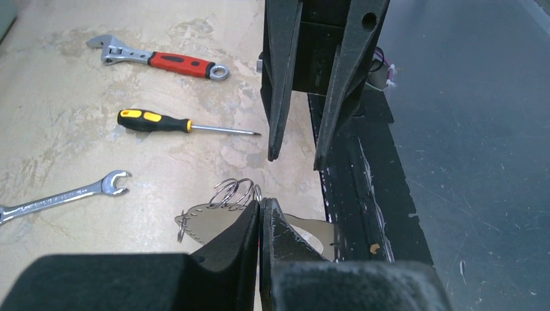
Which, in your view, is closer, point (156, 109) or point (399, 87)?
point (156, 109)

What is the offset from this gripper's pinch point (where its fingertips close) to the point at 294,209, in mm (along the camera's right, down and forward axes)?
(27, 40, 200)

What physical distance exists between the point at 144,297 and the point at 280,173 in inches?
13.53

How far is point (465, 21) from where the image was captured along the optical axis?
571 millimetres

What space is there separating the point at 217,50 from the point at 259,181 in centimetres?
27.6

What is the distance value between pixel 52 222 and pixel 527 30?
879 millimetres

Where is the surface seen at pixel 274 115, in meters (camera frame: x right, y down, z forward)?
(-0.003, -0.022, 0.148)

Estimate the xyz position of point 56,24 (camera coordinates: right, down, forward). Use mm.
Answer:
(-421, -252, 520)

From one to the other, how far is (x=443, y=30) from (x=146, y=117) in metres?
0.576

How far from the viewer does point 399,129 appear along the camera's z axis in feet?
1.354

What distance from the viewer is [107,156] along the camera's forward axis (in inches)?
14.78

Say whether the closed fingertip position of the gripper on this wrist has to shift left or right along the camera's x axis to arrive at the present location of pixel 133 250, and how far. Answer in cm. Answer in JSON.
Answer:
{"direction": "left", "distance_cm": 15.7}

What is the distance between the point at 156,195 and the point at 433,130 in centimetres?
40.1

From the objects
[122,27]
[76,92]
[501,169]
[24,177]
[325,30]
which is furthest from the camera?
[122,27]

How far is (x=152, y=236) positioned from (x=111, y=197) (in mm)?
78

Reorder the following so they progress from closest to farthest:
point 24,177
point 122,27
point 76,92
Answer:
1. point 24,177
2. point 76,92
3. point 122,27

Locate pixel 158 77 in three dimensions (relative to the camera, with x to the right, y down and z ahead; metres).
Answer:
(-0.200, -0.133, 0.458)

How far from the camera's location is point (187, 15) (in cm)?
55.3

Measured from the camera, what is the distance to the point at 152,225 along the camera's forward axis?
329 millimetres

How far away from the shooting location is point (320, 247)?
1.059 ft

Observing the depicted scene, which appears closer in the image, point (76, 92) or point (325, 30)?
point (325, 30)

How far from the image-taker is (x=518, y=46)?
1.755 ft

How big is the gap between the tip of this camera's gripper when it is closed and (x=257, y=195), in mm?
210

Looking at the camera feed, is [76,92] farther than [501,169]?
Yes

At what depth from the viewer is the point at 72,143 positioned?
0.384 meters

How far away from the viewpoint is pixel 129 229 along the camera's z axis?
0.325 m

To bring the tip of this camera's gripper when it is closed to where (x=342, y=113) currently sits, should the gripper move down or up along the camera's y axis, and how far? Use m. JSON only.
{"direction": "up", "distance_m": 0.053}
